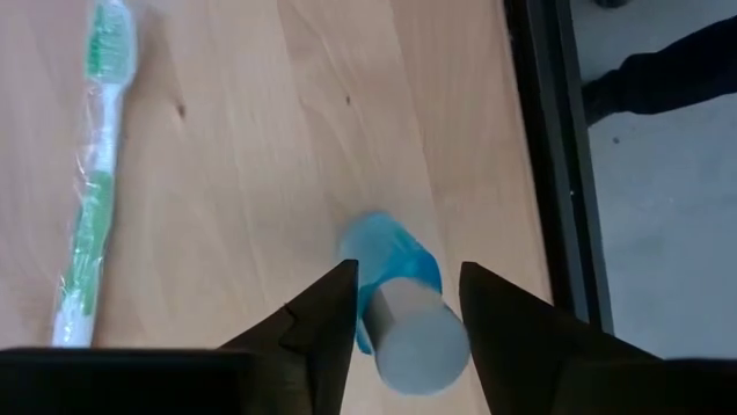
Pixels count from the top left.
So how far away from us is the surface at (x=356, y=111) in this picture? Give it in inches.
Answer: 6.5
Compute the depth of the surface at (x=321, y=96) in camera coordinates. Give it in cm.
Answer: 16.2
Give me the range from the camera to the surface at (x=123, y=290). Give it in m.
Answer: 0.164
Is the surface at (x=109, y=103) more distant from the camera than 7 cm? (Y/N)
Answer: Y.
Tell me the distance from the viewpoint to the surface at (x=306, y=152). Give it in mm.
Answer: 165
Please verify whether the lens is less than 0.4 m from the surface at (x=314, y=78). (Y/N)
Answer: Y.
